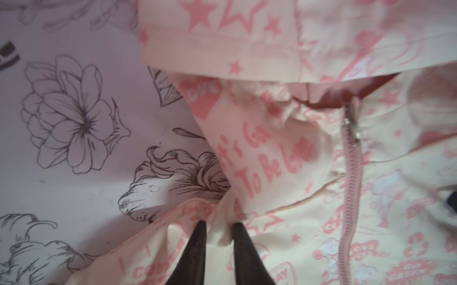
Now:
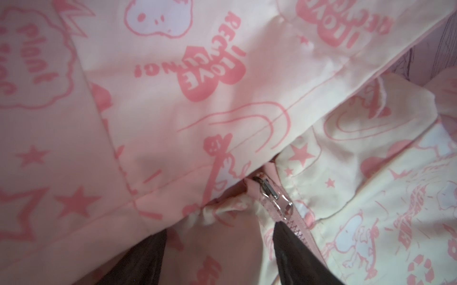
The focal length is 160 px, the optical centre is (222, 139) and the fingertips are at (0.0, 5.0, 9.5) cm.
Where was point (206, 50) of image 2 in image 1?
out of view
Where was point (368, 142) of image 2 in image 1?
[438, 118]
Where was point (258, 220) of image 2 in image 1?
[331, 138]
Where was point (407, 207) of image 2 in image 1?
[426, 194]
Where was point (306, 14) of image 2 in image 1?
out of view
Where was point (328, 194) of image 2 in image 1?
[390, 143]
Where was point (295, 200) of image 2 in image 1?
[362, 137]
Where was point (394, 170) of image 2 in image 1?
[449, 144]
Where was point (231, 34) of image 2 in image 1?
out of view
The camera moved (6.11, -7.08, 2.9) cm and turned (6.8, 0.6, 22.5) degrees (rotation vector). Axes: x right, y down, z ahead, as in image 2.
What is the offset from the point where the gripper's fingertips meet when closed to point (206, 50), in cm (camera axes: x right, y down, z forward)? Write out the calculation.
Match in image 1: out of view, so can't triangulate
Estimated depth ~ 8.2 cm
Right of the camera ~ -0.8 cm
Down from the camera ~ -4.3 cm
From the fingertips = (right, down, depth) - fingertips = (-0.8, -4.3, 8.2) - (0.0, 5.0, 9.5) = (-0.8, -9.3, -1.3) cm
Between the fingers? no
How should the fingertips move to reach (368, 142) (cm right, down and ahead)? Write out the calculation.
Match in image 1: (438, 118)
Lens distortion: small
Without the rotation = (438, 118) rotated by (-6.8, -0.6, -22.5) degrees = (406, 60)
Parallax in y = 60 - 142 = -82 px
Pixels from centre = 60 - 139 = -79 px
Depth = (focal length * move down - pixels from centre * move ahead) / parallax = (160 * (-7.08) - (-79) * 2.9) / (-82) = (-1132.8 - (-229.1)) / (-82) = -903.7 / (-82) = 11.0 cm
Right of the camera = (x - centre x) * depth / focal length = (368 - 222) * 11.0 / 160 = 10.0 cm
Down from the camera = (y - centre y) * depth / focal length = (142 - 139) * 11.0 / 160 = 0.2 cm
From the fingertips = (right, down, depth) - fingertips = (10.0, 0.2, 11.0) - (0.0, 5.0, 9.5) = (10.0, -4.8, 1.5) cm
Between the fingers? no
